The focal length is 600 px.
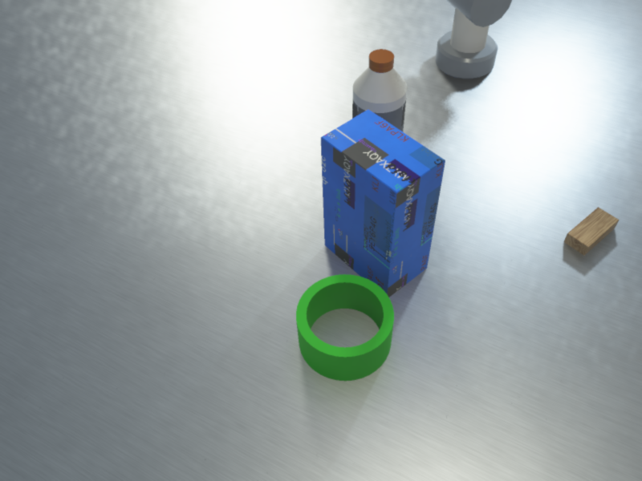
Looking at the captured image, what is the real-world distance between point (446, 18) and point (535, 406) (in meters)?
0.705

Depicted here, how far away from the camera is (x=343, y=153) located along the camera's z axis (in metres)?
0.569

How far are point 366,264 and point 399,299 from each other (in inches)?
2.12

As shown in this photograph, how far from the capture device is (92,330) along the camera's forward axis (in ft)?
2.116

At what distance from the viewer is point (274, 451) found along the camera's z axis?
554 mm

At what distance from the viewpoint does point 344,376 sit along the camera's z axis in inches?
23.26

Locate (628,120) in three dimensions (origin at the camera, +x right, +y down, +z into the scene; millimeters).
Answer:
(431, -168, 843)

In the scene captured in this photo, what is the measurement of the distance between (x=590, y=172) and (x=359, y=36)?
44.2 cm

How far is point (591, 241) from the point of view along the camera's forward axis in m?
0.684

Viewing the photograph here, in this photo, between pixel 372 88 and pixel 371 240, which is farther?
pixel 372 88

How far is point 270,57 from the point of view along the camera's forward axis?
971 millimetres

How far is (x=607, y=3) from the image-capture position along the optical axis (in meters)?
1.047

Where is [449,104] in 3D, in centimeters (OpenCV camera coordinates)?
(18.8, -19.8, 87.8)

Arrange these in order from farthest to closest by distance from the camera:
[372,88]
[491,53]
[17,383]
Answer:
1. [491,53]
2. [372,88]
3. [17,383]

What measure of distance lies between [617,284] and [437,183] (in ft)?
0.833

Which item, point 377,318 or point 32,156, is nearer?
point 377,318

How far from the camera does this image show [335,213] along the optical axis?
0.646m
